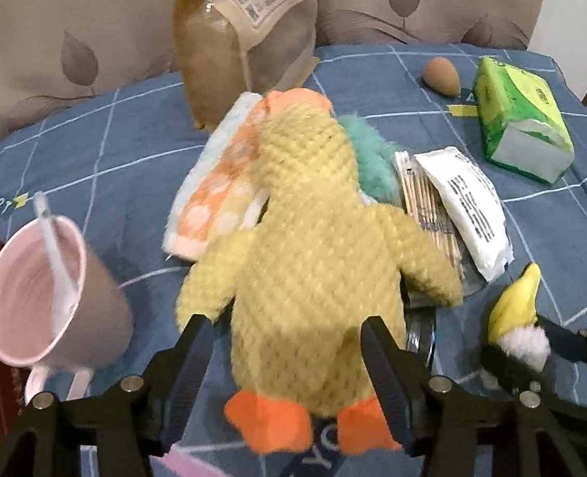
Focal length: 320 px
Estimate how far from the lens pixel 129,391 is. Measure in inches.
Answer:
2.8 in
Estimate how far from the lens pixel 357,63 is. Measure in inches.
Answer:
13.7 in
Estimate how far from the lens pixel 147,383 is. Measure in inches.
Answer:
2.9 in
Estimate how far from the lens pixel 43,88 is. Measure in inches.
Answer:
11.9 in
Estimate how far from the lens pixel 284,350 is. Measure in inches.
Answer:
5.2 in
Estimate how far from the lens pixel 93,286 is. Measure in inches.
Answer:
5.8 in
